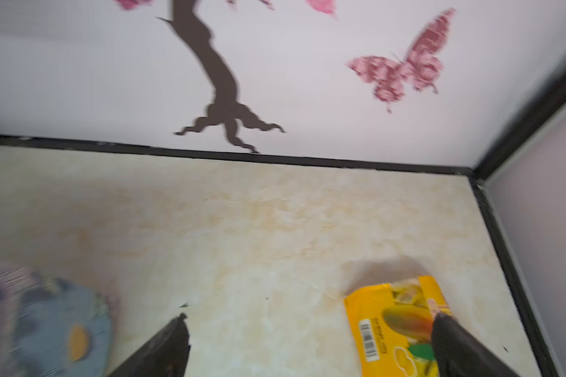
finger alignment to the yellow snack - Right 12.1 cm and down 24.5 cm
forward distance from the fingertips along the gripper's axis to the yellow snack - 15.4 cm
